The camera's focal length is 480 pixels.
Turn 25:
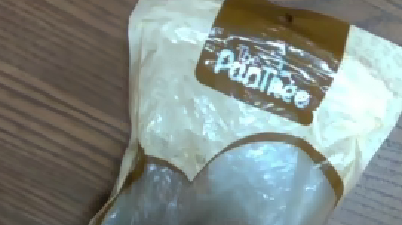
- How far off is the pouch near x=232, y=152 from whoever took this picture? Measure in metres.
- 0.247 m.
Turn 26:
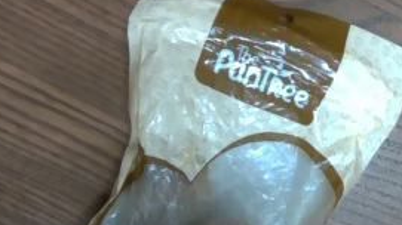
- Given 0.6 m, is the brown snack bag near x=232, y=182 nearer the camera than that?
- Yes.
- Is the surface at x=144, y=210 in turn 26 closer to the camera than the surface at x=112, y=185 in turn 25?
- Yes.
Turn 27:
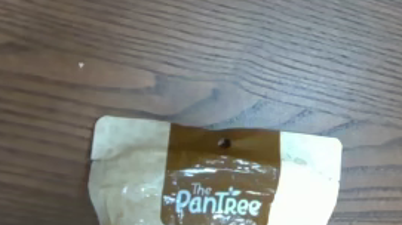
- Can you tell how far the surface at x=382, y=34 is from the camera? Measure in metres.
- 0.319 m.
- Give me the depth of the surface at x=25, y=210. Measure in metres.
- 0.298 m.
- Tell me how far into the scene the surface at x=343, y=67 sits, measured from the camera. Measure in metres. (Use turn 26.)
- 0.253 m.
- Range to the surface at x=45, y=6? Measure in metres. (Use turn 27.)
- 0.300 m.
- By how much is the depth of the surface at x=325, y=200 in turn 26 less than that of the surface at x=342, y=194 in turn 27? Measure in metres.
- 0.066 m.
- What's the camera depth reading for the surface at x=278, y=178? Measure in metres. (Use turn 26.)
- 0.247 m.
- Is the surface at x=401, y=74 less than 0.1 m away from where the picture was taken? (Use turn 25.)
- No.
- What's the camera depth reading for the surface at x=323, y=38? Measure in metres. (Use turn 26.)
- 0.256 m.
